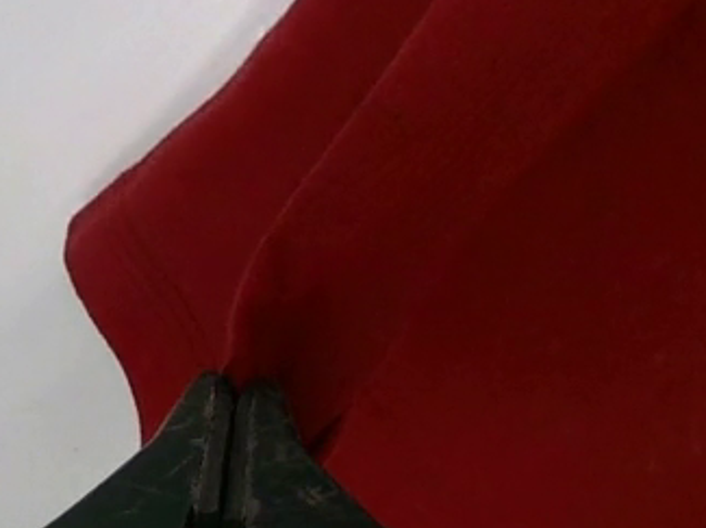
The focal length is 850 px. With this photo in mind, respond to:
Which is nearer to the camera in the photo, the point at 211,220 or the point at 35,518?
the point at 211,220

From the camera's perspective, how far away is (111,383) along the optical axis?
24.9 centimetres

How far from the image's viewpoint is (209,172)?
0.212 metres

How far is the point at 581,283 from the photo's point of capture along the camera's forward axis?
0.207 meters

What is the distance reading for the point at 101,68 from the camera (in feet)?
0.718

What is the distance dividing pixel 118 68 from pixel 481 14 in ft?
0.318

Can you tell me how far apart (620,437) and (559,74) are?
3.68 inches

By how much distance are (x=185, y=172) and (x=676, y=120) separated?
0.115 metres

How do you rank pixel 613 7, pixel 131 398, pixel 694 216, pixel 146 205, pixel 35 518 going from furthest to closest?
pixel 35 518, pixel 131 398, pixel 146 205, pixel 694 216, pixel 613 7

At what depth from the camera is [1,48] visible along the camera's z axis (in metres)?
0.223

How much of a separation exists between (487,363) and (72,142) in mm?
125

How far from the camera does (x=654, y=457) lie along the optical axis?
0.217 metres

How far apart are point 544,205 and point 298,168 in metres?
0.058

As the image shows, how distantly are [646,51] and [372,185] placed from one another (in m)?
0.065

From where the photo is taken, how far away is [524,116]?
0.604 ft

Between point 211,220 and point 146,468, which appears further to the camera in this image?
point 211,220

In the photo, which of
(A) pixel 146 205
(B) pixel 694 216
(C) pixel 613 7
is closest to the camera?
(C) pixel 613 7

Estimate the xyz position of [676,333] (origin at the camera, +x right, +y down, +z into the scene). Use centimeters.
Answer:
(7.6, 1.7, 20.8)

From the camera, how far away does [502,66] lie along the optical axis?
17.8 cm

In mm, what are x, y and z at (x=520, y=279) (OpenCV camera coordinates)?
(40, 4, 208)

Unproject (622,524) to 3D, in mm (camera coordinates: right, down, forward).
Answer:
(69, 68, 224)

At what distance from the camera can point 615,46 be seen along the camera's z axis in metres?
0.182

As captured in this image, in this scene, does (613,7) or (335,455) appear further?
(335,455)
